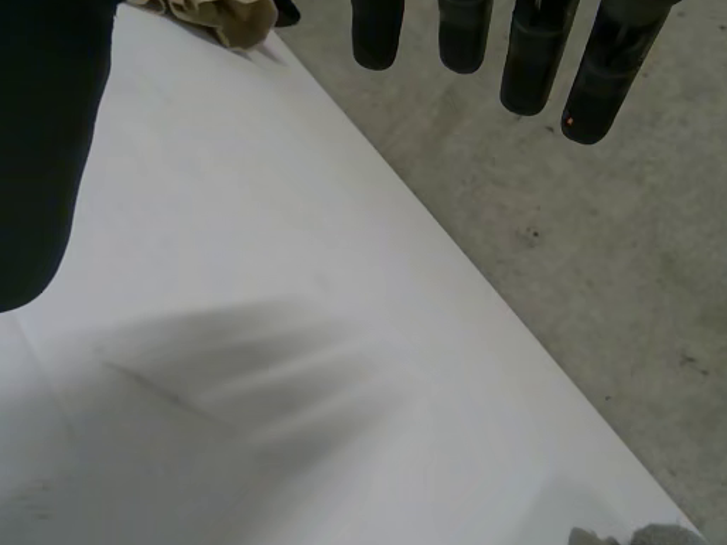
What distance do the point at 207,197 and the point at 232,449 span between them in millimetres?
165

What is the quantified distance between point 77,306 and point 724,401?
59.7cm

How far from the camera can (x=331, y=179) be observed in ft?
1.668

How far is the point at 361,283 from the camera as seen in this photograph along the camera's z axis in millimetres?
398

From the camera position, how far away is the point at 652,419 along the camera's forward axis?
1.936ft

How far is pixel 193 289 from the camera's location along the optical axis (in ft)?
0.862

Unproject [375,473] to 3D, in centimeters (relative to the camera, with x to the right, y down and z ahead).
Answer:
(0.6, 9.5, 26.3)

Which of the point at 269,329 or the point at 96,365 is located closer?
the point at 96,365

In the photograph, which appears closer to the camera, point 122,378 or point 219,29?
point 122,378

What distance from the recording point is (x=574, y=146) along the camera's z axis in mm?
611

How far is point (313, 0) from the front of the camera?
0.758 metres

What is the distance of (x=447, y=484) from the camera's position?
299 mm

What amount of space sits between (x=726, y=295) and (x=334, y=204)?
0.401 m

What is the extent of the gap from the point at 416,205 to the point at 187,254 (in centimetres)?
42.5

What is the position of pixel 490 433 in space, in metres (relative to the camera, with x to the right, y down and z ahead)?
(0.085, 0.108, 0.376)

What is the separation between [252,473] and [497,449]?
0.206m

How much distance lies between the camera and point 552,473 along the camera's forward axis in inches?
15.92

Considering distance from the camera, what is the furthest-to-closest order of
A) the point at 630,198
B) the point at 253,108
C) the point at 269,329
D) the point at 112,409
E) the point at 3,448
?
the point at 630,198
the point at 253,108
the point at 269,329
the point at 112,409
the point at 3,448

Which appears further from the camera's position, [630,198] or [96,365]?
[630,198]

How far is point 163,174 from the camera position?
12.26 inches

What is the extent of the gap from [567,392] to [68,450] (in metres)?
0.512

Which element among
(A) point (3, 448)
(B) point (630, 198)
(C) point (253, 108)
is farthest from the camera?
(B) point (630, 198)

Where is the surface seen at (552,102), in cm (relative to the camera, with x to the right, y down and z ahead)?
(21.0, -18.9, 61.9)
